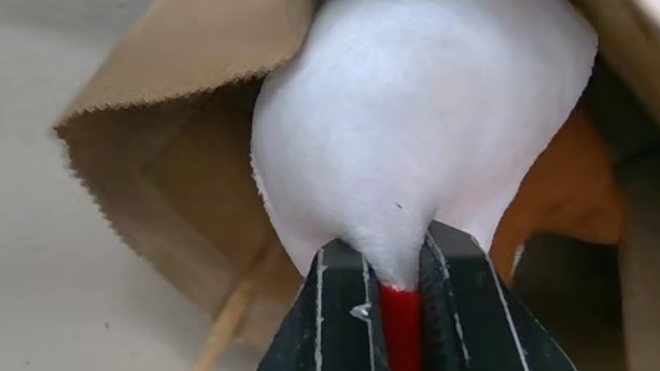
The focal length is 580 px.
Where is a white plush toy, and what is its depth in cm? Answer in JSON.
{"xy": [442, 66], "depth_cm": 9.2}
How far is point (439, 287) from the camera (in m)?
0.073
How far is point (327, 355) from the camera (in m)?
0.064
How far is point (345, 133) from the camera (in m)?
0.088
